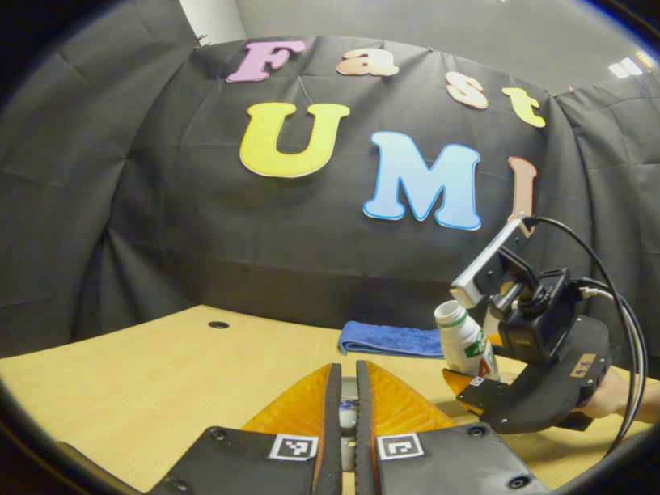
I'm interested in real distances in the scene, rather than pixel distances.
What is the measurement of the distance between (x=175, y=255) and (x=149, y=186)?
309 millimetres

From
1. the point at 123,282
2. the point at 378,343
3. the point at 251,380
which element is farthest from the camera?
the point at 123,282

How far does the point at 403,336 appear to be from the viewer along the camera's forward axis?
0.63m

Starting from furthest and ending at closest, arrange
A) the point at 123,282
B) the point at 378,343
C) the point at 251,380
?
the point at 123,282
the point at 378,343
the point at 251,380

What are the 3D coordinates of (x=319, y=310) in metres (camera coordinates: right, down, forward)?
(-0.031, 0.215, 0.748)

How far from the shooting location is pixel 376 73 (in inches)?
31.77

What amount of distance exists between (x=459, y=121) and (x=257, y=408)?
1.08m

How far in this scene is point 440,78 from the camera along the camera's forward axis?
0.78 m

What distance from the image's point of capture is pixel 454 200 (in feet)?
2.38

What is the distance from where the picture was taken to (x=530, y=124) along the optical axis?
0.75 m

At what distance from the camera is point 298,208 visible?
2.433 feet

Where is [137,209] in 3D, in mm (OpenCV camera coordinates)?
(-691, -155, 725)

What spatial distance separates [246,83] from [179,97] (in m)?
0.29

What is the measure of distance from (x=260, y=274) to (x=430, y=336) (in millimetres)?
537

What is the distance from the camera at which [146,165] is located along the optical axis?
0.73 metres

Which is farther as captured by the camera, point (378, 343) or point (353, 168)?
point (353, 168)

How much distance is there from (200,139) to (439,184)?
82.4 cm

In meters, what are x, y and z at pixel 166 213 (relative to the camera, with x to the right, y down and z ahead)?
(-0.548, -0.132, 0.731)

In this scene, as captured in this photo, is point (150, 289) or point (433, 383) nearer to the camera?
point (433, 383)

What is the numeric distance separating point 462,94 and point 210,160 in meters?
0.99

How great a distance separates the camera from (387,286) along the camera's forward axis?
72.6 cm

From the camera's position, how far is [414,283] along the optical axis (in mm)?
722
